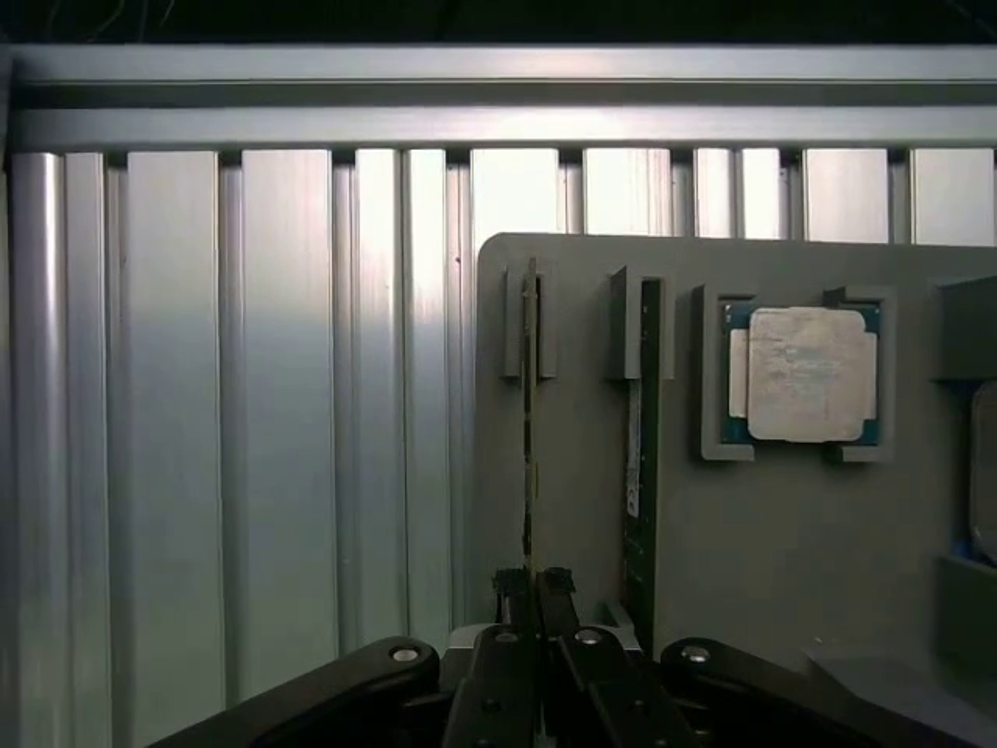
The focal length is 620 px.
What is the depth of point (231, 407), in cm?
21.3
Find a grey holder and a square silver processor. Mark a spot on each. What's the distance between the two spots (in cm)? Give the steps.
Grey holder: at (778, 546), depth ≈ 20.9 cm
Square silver processor: at (807, 374), depth ≈ 19.6 cm
Difference in the image plane ≈ 5.9 cm
Depth difference = 20.9 - 19.6 = 1.3 cm
Straight-line distance = √(difference in the image plane² + depth difference²) = √(5.9² + 1.3²) = 6.0 cm
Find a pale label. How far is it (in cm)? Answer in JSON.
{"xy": [634, 441], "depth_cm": 19.6}
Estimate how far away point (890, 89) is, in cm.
22.0
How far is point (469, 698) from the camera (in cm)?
8.6
